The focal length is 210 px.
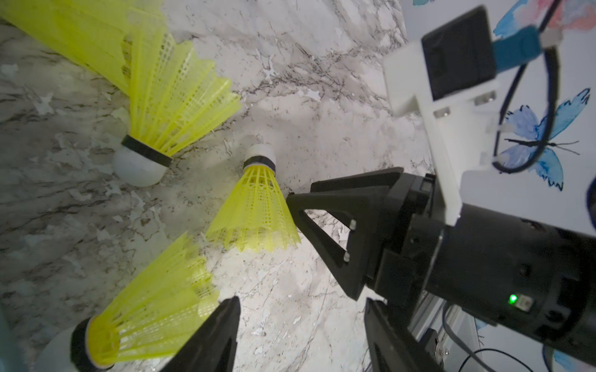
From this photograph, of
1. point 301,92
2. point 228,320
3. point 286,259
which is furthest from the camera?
point 301,92

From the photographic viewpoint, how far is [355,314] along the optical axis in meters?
0.250

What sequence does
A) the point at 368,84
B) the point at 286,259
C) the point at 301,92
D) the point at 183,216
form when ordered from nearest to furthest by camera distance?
the point at 183,216 < the point at 286,259 < the point at 301,92 < the point at 368,84

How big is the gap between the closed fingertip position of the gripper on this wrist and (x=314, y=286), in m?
0.130

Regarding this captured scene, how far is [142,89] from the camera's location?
0.374 feet

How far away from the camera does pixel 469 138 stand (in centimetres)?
9.9

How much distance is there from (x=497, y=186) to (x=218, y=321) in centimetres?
52.5

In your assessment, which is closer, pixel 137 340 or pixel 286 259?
pixel 137 340

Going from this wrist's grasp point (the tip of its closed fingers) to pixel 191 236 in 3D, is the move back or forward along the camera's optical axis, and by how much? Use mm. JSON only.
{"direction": "forward", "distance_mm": 57}

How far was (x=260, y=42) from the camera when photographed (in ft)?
0.663

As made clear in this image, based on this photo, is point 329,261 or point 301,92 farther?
point 301,92

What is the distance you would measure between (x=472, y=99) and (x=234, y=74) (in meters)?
0.172

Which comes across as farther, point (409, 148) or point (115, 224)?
point (409, 148)

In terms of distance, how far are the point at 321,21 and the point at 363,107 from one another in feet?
0.371

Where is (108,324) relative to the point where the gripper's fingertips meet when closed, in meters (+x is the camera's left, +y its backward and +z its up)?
(0.093, -0.005, -0.010)

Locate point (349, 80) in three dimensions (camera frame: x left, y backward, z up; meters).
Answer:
(-0.065, -0.282, 0.138)

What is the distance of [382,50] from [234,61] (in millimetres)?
271

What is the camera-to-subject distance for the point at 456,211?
0.322ft

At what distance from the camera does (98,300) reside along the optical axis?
120mm

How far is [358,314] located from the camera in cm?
25.3

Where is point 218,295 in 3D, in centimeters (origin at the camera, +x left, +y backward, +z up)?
(6.2, -15.8, -7.5)

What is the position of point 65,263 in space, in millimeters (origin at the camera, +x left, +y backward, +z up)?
(129, -114, -38)

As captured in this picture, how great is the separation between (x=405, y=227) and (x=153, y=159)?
0.144m

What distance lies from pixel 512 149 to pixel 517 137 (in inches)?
0.80

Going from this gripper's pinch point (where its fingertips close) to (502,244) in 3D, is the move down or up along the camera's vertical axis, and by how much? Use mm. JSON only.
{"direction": "up", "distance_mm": 27}

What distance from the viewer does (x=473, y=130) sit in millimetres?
98

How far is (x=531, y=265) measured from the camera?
0.090 m
